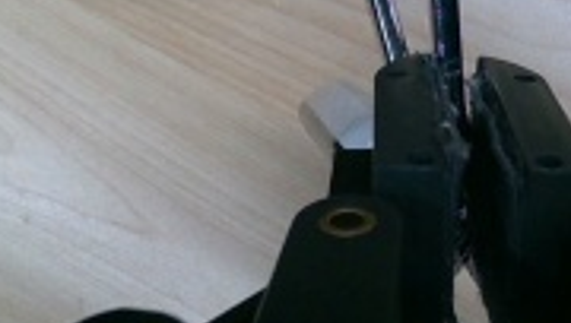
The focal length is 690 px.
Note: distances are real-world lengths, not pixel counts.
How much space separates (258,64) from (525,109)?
0.135m

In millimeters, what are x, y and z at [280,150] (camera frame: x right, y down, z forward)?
(-1, -4, 216)

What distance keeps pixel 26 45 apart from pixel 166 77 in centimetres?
4.3

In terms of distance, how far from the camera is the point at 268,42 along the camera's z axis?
0.707 ft

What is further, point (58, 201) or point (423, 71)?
point (58, 201)

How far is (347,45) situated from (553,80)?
6.6 cm

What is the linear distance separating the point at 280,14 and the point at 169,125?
48 millimetres

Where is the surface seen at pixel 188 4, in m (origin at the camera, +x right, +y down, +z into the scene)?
(-0.029, -0.049, 0.218)

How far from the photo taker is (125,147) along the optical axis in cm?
22.1

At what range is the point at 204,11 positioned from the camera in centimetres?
21.7

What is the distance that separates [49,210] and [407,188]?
16.7cm

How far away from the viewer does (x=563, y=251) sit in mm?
77

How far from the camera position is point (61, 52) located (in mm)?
222

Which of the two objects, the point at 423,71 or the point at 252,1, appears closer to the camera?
the point at 423,71

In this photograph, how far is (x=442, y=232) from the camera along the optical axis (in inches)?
3.16

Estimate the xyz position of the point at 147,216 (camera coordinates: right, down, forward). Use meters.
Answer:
(-0.040, 0.016, 0.221)

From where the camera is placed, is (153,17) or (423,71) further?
(153,17)

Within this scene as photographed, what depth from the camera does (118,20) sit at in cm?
22.0

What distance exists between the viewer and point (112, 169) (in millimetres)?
222

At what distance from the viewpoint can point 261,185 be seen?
0.712ft
